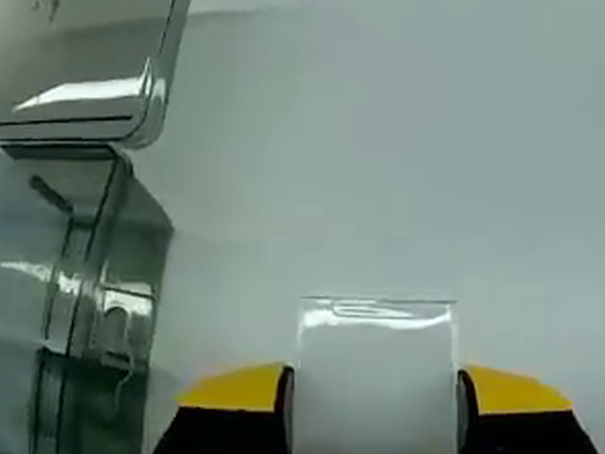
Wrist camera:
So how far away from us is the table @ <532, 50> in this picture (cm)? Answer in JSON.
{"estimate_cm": 16.9}
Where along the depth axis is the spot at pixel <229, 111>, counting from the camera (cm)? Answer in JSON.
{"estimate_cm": 17.4}
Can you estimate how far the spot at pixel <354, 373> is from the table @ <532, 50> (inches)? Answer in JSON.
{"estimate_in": 6.4}
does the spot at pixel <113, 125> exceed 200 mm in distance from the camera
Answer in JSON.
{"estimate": false}
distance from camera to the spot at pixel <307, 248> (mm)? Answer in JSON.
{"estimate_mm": 146}
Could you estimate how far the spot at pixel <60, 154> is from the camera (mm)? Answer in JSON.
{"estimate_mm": 118}
